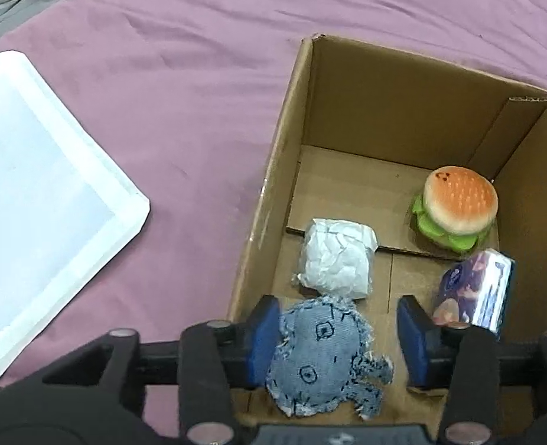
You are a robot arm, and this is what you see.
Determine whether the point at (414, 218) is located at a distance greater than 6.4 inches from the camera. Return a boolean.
True

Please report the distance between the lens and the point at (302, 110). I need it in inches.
9.6 inches.

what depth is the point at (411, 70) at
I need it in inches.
8.8 inches.

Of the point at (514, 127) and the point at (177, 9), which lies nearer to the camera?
The point at (514, 127).

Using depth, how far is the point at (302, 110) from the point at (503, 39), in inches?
11.5 inches.

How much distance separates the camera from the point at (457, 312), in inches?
7.7 inches.

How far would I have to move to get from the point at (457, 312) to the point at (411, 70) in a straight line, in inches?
5.2 inches.

